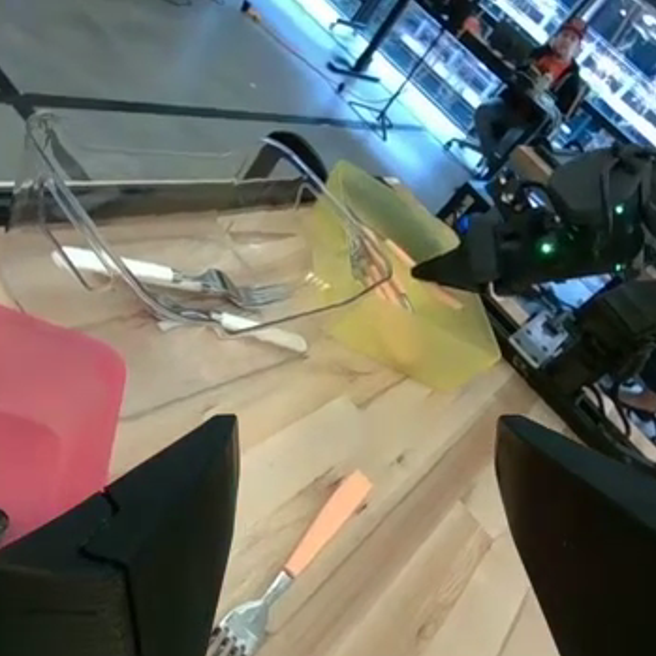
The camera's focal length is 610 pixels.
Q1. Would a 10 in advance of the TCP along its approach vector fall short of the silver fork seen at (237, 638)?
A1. nope

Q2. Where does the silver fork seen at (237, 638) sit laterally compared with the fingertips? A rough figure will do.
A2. That's 5 cm left.

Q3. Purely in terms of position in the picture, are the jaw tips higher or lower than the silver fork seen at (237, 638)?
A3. In the picture, the jaw tips appear higher than the silver fork seen at (237, 638).

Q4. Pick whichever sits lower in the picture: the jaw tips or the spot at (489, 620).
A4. The spot at (489, 620) is lower in the picture.

